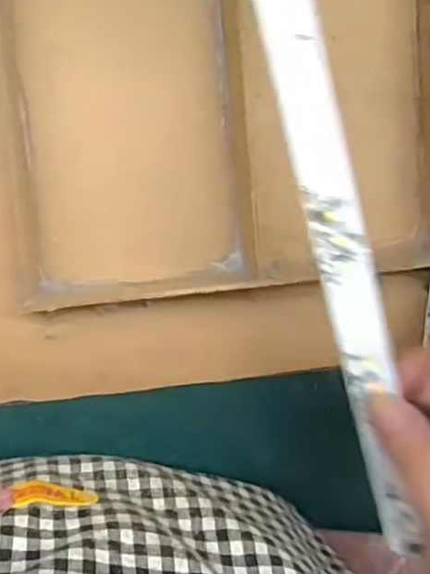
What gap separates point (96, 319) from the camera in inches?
12.80

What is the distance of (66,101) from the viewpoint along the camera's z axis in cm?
31.5

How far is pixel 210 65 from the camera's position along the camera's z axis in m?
0.33

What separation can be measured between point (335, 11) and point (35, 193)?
185mm

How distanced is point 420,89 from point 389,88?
0.62 inches

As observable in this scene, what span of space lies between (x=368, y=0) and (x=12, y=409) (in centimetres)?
28.5

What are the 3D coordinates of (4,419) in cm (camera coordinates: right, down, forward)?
(-11.0, 6.9, 32.2)

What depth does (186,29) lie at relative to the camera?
1.056 ft

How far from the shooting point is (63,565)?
210 millimetres

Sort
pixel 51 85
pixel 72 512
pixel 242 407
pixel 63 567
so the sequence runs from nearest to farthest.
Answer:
pixel 63 567 → pixel 72 512 → pixel 51 85 → pixel 242 407

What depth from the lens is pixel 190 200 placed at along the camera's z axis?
1.087 ft

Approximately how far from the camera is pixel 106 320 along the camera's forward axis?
32.7cm

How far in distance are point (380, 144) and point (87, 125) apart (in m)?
0.16

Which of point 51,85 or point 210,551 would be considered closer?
point 210,551

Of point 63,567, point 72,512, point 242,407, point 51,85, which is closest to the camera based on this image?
point 63,567

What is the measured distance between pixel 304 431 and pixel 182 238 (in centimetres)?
12.3

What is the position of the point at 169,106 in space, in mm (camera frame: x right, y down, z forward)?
(-24, -94, 327)

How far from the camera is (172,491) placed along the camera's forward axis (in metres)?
0.27

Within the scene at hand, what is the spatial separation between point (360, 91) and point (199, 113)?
0.09 meters

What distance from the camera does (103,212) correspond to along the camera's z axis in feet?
1.06

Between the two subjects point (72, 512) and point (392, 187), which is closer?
point (72, 512)

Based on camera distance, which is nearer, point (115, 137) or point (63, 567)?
point (63, 567)

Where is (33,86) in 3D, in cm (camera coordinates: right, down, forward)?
(-9.2, -10.1, 30.9)
